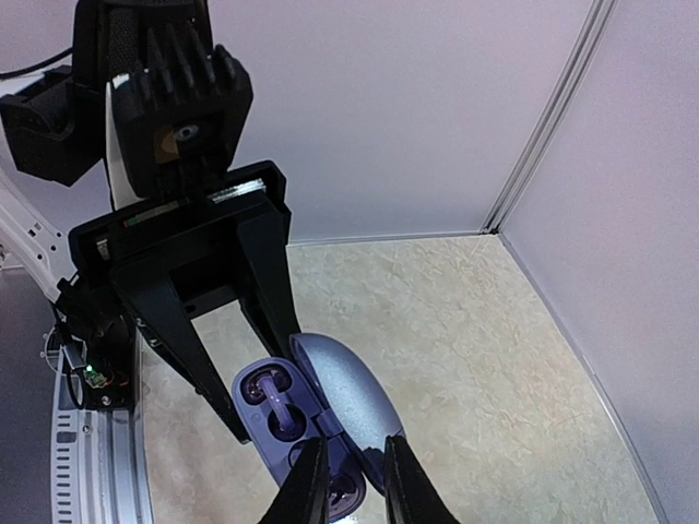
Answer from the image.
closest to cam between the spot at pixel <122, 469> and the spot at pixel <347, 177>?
The spot at pixel <122, 469> is nearer the lens.
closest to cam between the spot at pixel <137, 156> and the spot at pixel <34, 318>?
The spot at pixel <137, 156> is nearer the lens.
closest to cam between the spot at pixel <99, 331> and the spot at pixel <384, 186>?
The spot at pixel <99, 331> is nearer the lens.
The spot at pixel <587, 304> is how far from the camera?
It's 60.6 cm away.
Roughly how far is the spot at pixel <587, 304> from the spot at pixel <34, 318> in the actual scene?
I'd say 93.9 cm.
